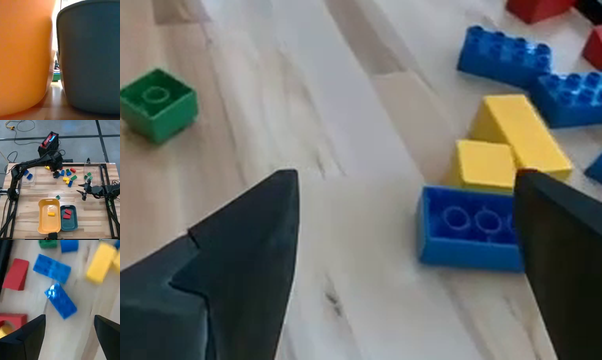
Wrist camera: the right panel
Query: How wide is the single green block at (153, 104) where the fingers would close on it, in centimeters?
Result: ~3.9 centimeters
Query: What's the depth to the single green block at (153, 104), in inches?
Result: ~11.0 inches
